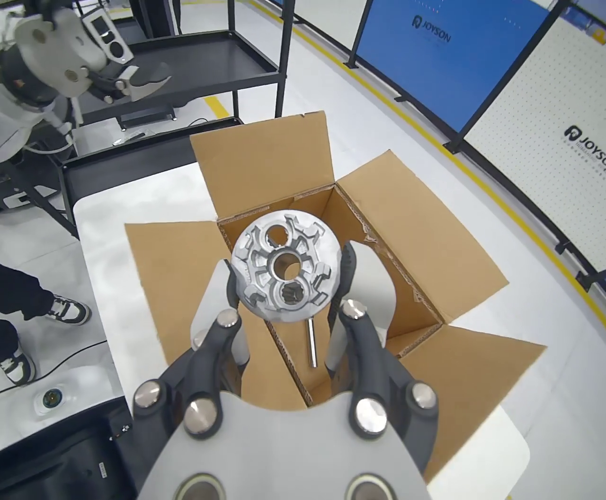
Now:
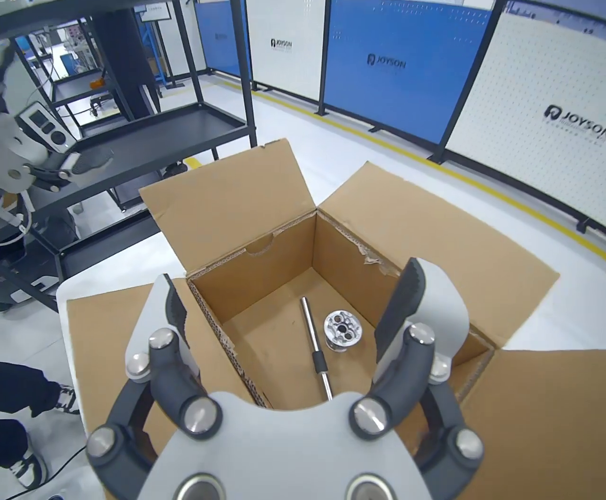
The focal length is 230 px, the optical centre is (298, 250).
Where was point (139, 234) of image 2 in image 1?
[149, 161]
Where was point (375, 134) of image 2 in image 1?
[399, 104]
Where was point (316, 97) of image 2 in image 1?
[349, 46]
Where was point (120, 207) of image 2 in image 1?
[121, 125]
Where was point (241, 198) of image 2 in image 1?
[274, 161]
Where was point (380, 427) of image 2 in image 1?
on the gripper
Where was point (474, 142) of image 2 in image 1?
[491, 140]
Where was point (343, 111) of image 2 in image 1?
[373, 68]
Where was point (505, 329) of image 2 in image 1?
[455, 311]
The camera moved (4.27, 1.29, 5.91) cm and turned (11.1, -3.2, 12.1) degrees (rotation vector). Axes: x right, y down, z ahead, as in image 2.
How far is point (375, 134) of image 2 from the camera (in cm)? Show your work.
Match in image 1: (399, 104)
Lens distortion: too large to triangulate
Depth ≈ 234.1 cm
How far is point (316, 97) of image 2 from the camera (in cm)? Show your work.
Match in image 1: (349, 46)
Lens distortion: too large to triangulate
Depth ≈ 250.1 cm
